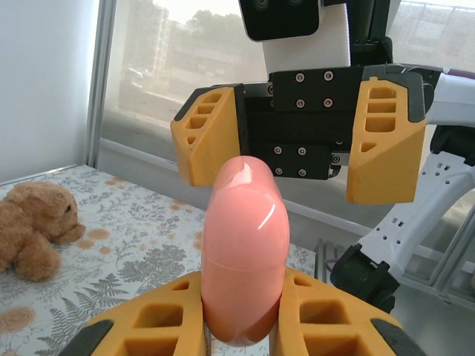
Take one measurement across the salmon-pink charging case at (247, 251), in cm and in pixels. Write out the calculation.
Real size ~ 2.0 cm
Endpoints: (202, 251), (288, 251)
Apparent size = 288 - 202 = 86 px
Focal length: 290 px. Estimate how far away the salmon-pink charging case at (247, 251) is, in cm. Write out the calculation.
Distance = focal length * real size / apparent size = 290 * 2.0 / 86 = 6.7 cm
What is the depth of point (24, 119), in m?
0.713
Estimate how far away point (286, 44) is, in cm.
16.5
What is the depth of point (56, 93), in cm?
76.6
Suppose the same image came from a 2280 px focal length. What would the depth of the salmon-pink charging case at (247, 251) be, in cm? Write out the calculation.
Distance = focal length * real size / apparent size = 2280 * 2.0 / 86 = 53.0 cm
